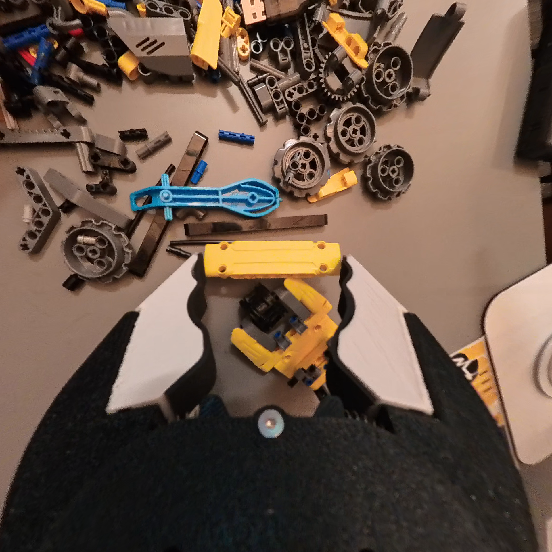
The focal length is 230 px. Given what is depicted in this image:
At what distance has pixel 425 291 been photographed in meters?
0.209

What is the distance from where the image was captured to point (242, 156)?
0.531ft

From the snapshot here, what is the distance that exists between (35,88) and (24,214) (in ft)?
0.223

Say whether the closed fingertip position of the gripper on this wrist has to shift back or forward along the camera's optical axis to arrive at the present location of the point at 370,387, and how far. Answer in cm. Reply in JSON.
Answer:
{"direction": "back", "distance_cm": 8.9}

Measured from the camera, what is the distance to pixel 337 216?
182 mm

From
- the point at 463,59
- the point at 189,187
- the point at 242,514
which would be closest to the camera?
the point at 242,514

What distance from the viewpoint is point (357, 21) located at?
155mm

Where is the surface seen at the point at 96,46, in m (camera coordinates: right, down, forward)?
(-0.106, -0.135, 0.136)

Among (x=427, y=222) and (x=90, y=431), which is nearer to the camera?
(x=90, y=431)

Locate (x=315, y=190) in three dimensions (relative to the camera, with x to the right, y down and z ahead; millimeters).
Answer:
(28, -61, 164)

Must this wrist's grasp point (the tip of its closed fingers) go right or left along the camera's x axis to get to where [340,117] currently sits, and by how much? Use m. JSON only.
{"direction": "right", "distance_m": 0.043}

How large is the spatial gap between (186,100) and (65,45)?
0.063m

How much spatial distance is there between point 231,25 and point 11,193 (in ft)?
0.546

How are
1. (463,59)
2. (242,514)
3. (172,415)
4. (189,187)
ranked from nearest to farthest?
1. (242,514)
2. (172,415)
3. (189,187)
4. (463,59)

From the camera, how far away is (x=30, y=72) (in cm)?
13.1

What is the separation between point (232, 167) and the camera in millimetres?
162

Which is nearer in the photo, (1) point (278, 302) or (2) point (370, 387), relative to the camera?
(2) point (370, 387)

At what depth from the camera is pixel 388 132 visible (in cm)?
17.9

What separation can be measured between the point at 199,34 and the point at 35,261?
17.0cm

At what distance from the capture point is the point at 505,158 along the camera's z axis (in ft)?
0.664

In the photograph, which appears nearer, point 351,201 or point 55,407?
point 55,407

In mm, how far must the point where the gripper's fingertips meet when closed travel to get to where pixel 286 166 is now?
60

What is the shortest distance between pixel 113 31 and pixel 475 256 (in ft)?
1.024

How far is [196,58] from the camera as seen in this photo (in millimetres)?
135

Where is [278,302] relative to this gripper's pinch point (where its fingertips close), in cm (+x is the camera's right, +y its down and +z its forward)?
(0.2, 3.2, 0.5)

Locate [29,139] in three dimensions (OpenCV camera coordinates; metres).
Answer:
(-0.140, -0.077, 0.131)

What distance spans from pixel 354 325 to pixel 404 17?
0.219 m
